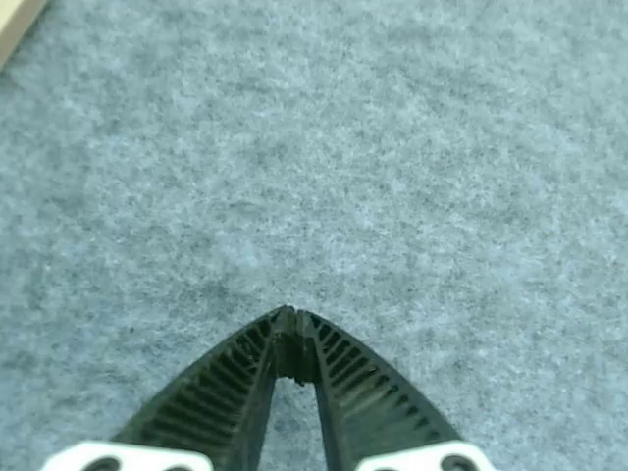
- pixel (x=228, y=420) depth value: 8.5 cm
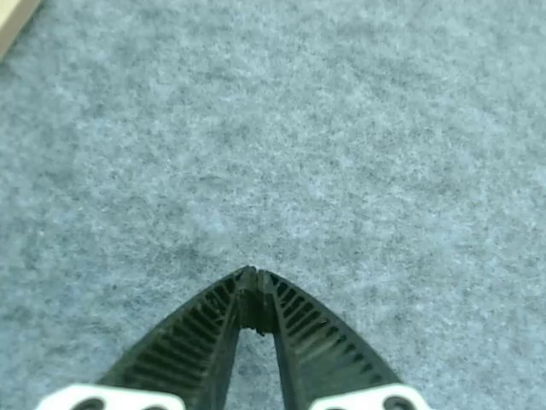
- pixel (x=318, y=261) depth value: 13.9 cm
